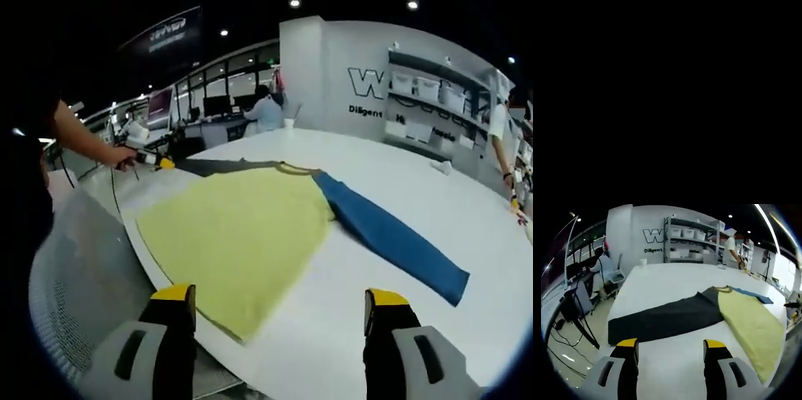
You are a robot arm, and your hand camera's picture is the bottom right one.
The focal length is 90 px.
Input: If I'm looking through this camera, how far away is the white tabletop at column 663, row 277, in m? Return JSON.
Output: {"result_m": 0.51}
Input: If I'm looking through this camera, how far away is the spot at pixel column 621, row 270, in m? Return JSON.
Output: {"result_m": 1.47}
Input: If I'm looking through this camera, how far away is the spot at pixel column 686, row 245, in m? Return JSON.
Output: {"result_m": 2.33}
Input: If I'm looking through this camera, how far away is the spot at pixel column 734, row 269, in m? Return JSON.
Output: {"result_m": 1.19}
